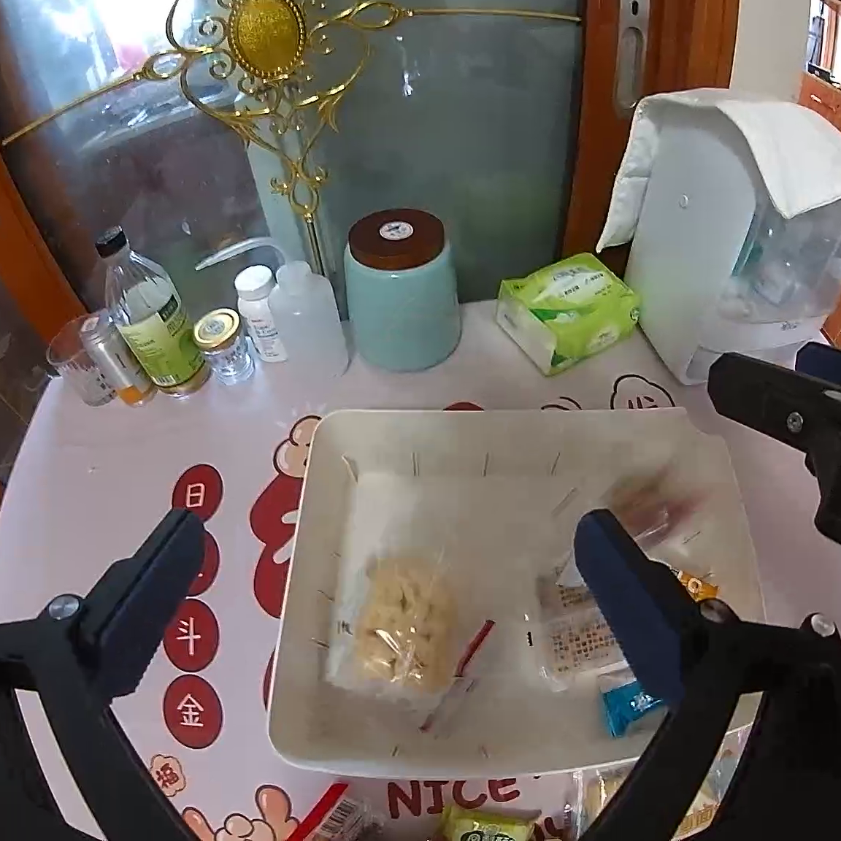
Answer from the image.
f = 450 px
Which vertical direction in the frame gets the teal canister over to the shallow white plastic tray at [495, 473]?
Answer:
down
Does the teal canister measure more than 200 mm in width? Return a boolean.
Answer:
false
